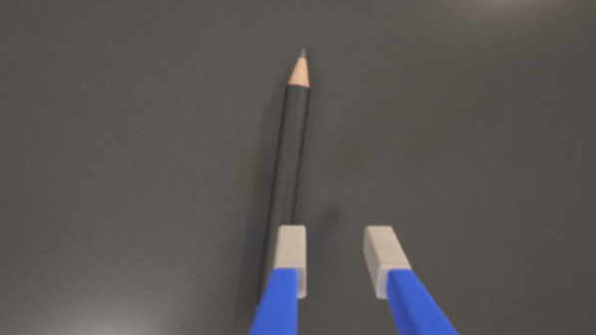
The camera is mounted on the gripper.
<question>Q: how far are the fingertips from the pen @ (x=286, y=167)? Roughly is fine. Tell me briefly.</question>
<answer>The gap is 4cm.</answer>
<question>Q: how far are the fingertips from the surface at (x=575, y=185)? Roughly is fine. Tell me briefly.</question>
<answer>The gap is 12cm.</answer>
